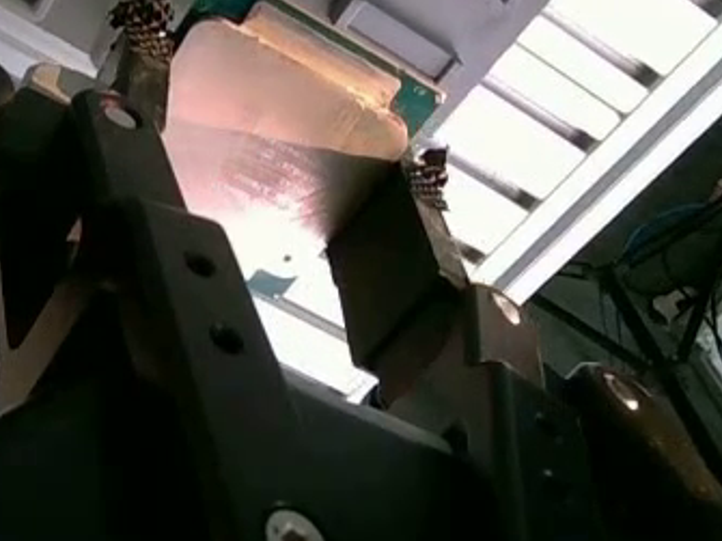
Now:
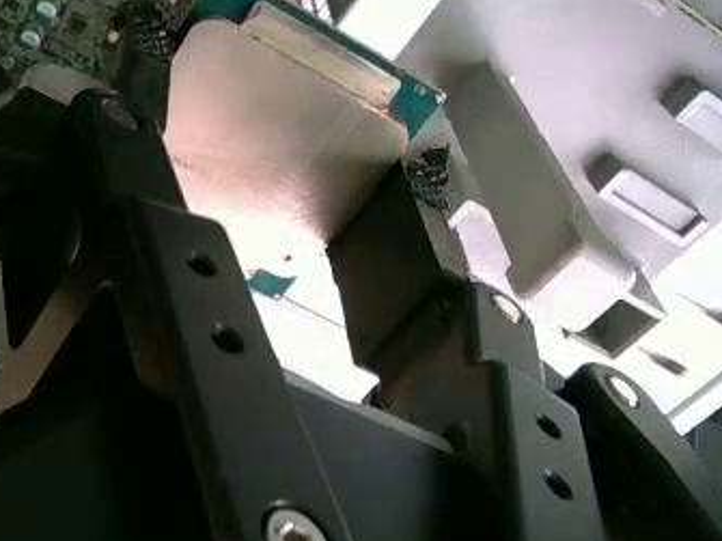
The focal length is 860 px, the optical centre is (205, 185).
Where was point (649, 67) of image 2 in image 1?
out of view
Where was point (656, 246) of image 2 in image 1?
hidden
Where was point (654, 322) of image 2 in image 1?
hidden
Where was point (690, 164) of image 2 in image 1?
out of view
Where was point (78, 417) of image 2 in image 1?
on the gripper
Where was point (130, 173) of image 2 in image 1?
on the gripper
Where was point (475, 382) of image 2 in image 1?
on the gripper
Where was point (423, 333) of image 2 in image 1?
on the gripper
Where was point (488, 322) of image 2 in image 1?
on the gripper
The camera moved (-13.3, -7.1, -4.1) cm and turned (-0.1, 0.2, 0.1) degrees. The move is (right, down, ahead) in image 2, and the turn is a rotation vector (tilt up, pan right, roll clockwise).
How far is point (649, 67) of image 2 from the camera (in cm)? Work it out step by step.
Same point in image 1: out of view, so can't triangulate
Estimated depth: about 37.9 cm
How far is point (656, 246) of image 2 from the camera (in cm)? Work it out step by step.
Same point in image 1: hidden, so can't triangulate
Estimated depth: about 43.0 cm
